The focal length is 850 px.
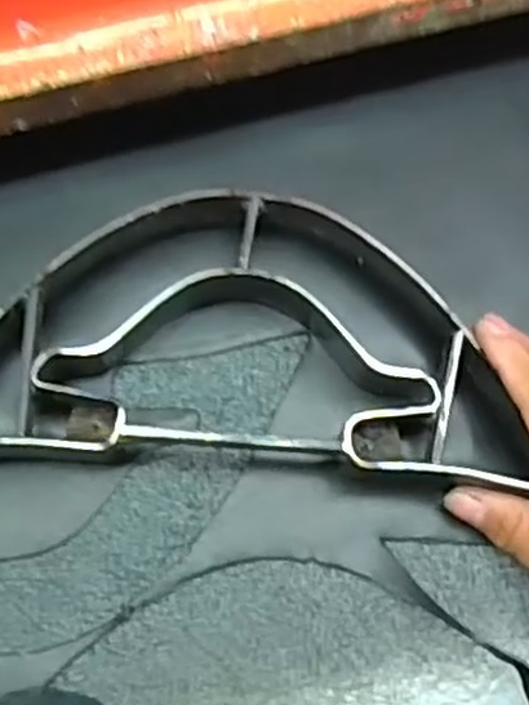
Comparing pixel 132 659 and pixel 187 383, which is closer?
pixel 132 659

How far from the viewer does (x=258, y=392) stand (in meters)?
0.38

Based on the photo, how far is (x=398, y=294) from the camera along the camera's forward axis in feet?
1.26

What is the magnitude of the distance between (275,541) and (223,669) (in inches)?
2.15

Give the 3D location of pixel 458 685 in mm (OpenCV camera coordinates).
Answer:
(77, 133, 342)

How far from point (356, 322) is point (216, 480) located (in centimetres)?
9.5

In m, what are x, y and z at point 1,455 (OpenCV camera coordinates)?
(-0.112, 0.044, 0.358)

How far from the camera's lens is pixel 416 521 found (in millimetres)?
359

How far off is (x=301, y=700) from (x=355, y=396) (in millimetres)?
128

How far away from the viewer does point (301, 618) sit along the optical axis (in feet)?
1.13

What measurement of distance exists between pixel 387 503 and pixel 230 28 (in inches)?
8.14

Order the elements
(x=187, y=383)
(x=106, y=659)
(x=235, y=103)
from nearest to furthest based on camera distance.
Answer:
1. (x=106, y=659)
2. (x=187, y=383)
3. (x=235, y=103)

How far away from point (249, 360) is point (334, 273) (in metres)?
0.06

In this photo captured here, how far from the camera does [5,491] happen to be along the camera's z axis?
355mm

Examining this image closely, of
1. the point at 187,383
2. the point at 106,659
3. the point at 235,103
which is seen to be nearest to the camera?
the point at 106,659

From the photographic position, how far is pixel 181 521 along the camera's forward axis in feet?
1.16

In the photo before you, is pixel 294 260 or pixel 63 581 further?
pixel 294 260

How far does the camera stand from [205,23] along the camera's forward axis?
0.35 metres

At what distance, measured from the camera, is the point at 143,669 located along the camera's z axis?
335 millimetres

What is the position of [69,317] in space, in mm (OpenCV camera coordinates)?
(-85, -15, 368)

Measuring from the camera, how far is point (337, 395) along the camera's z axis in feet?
1.24

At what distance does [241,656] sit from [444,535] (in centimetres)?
9.7

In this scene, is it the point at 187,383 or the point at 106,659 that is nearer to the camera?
the point at 106,659
